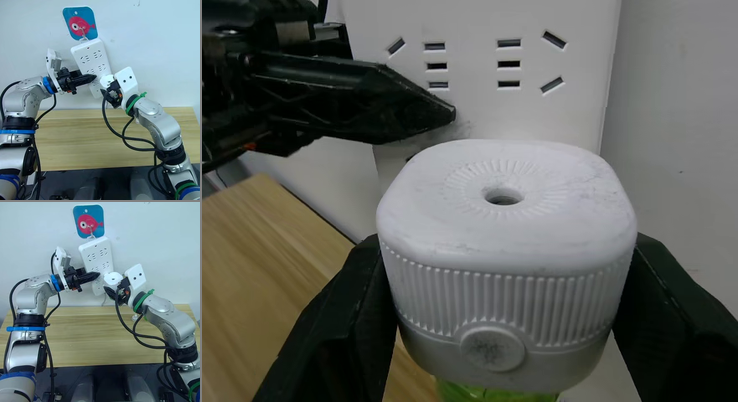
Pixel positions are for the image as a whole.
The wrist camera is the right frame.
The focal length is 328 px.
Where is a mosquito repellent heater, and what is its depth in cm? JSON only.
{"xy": [505, 251], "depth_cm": 5.9}
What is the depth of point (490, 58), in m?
0.11
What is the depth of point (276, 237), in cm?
47.6
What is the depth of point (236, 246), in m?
0.46
